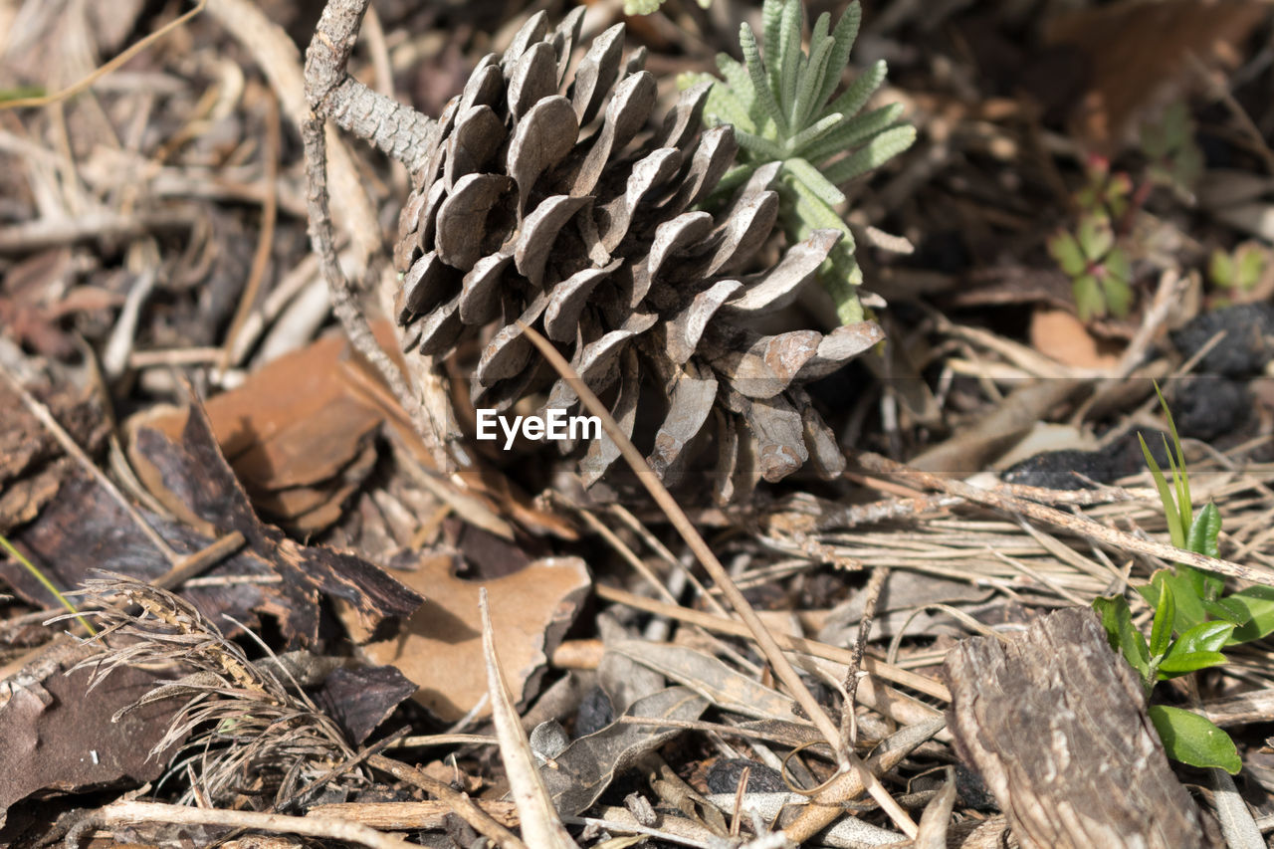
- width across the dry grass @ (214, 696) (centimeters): 2.1
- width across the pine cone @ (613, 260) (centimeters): 5.2
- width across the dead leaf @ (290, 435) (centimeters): 2.9
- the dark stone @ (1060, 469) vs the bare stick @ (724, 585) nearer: bare stick
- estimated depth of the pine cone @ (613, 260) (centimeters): 16.0
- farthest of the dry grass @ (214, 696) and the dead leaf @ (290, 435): dead leaf
